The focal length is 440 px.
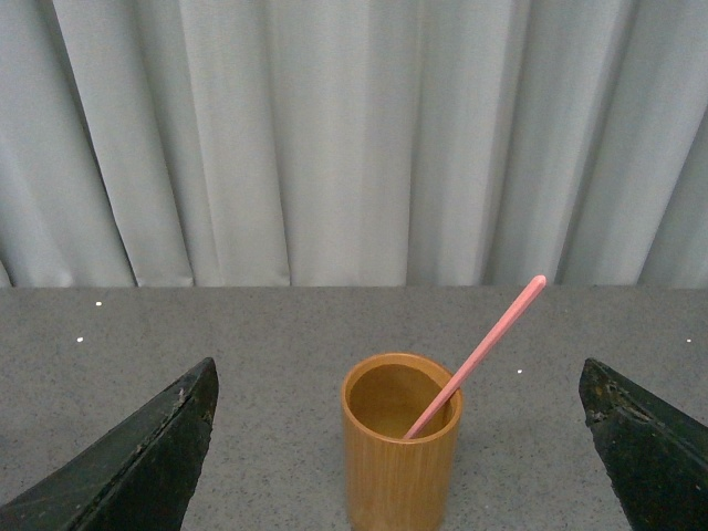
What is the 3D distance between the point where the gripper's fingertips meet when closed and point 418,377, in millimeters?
241

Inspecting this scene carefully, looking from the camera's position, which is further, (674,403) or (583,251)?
(583,251)

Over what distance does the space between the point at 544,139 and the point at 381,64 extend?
0.243 m

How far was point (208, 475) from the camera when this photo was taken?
38.4cm

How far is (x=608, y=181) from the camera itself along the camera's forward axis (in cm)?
61.6

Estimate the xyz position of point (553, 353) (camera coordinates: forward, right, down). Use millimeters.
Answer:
(522, 237, 98)

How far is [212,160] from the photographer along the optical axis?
53.5 cm

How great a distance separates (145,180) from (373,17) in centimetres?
33.4

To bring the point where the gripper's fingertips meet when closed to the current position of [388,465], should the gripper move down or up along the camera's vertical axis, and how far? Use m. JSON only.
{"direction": "down", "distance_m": 0.102}

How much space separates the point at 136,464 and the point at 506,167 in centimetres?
62.3

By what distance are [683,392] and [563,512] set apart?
0.227 m

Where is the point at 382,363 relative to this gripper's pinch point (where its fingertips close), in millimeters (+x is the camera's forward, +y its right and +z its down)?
(228, 13, 46)

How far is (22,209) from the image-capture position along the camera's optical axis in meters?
0.592

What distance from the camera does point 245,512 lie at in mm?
356

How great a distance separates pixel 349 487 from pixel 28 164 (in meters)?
0.547

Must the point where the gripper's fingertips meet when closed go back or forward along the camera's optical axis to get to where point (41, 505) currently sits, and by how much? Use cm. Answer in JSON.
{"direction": "back", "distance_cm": 4.1}

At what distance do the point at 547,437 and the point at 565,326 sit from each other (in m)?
0.190

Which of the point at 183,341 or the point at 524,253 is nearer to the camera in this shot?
the point at 183,341

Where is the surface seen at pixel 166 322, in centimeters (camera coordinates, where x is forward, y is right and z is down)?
(57.0, -24.4, 6.7)

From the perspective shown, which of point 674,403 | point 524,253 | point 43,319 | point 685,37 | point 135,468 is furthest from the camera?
point 524,253

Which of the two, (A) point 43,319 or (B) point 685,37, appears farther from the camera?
(A) point 43,319

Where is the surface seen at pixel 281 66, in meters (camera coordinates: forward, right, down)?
(0.521, -0.087, -0.243)

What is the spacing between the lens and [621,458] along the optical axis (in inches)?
3.37

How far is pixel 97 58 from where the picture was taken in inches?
18.46

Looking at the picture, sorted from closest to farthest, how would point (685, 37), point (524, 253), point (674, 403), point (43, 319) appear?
point (674, 403) → point (685, 37) → point (43, 319) → point (524, 253)

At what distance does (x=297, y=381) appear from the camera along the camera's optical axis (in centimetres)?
48.2

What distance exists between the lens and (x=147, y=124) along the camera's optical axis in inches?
20.55
